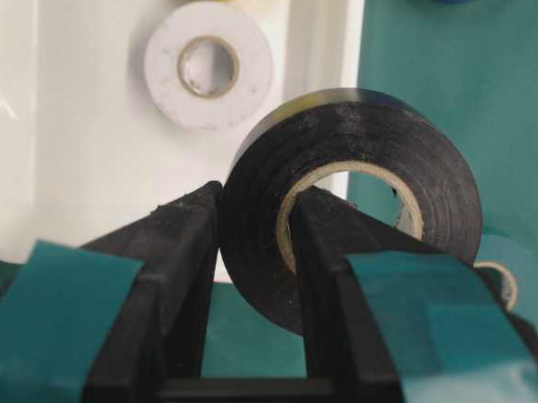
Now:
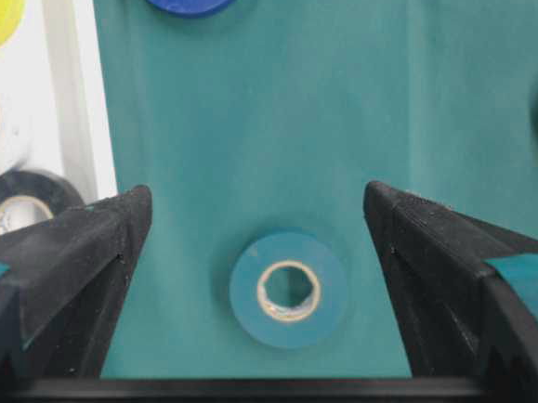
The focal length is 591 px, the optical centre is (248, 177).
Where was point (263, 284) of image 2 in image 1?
hidden
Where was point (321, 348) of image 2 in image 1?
hidden
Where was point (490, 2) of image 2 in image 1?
out of view
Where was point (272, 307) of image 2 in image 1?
hidden
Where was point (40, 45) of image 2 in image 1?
[282, 4]
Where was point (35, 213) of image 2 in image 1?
hidden
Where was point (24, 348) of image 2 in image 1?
on the gripper
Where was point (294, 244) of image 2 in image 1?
[503, 246]
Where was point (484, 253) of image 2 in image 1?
on the gripper
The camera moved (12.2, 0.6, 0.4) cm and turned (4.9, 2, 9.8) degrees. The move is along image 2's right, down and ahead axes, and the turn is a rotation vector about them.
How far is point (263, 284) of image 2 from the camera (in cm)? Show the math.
Match in image 1: hidden, so can't triangulate
Depth ~ 36.4 cm
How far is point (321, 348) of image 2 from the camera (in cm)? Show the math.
Match in image 1: hidden, so can't triangulate
Depth ~ 37.8 cm
